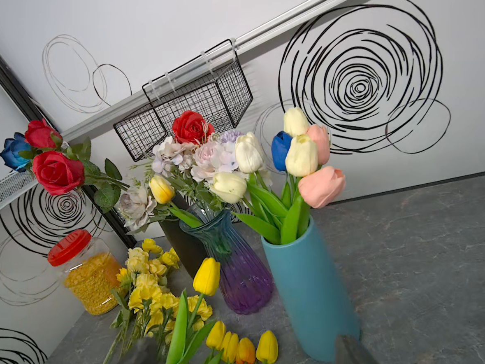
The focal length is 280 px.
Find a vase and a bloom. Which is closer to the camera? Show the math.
Vase: pixel (313, 294), depth ≈ 35.6 cm
Bloom: pixel (321, 186), depth ≈ 27.3 cm
Depths: 27.3 < 35.6
Closer to the camera: bloom
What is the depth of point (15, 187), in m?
0.75
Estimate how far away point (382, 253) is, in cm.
53.4
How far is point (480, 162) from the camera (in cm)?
60.0
